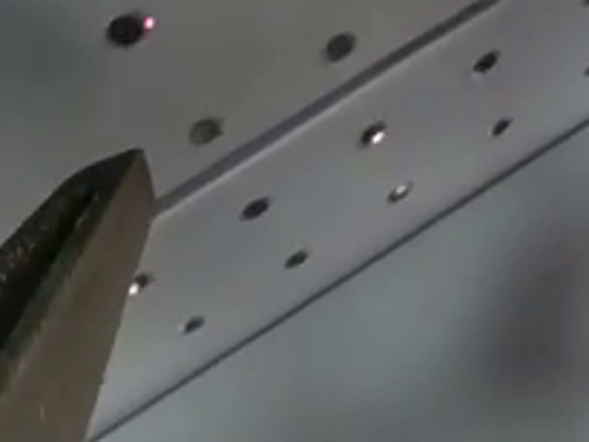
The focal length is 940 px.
1. Tell me the distance from the viewpoint to the point at (44, 156).
13.9 centimeters
2. Depth-wise, which is further back, the point at (446, 239) or the point at (443, 18)?
the point at (446, 239)
3. How far does the camera sit from the point at (337, 368)?
19.0 centimeters
4. The point at (50, 254) — depth?
10.9 centimeters
5. Which would the camera see as farther away: the point at (475, 193) or the point at (260, 104)?
the point at (475, 193)
6. what's the real distance the point at (443, 18) to the point at (446, 239)
5.7 centimeters
7. Distance of the point at (475, 193) relative to the point at (44, 156)?
9.5 centimeters
